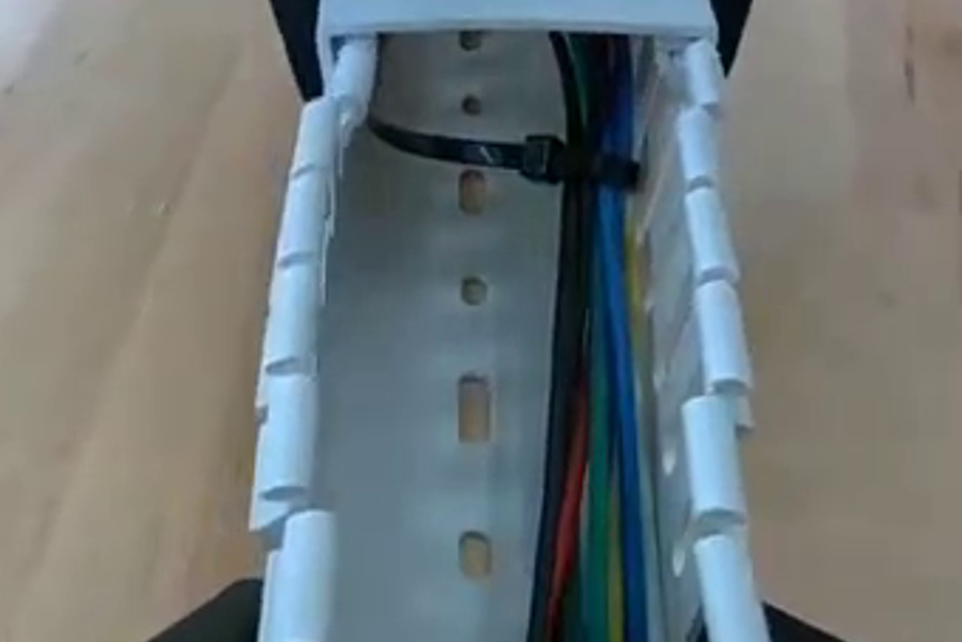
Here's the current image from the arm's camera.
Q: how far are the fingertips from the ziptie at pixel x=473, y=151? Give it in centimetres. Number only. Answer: 8.1
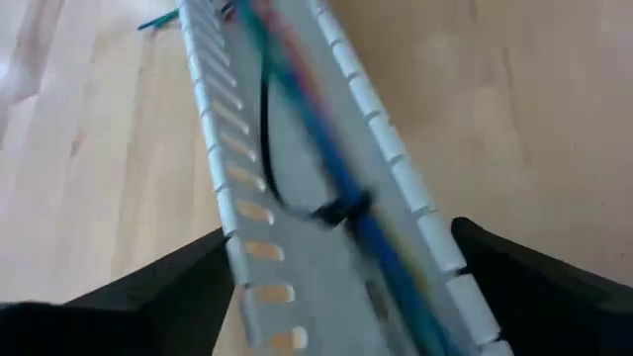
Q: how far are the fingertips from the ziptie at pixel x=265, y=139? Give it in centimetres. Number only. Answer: 6.2
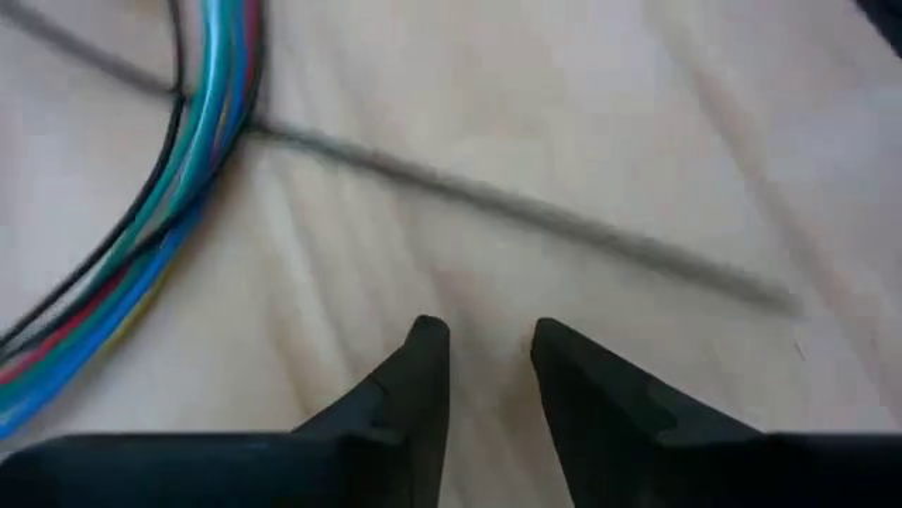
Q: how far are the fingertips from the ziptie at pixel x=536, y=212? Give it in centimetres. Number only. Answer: 3.2
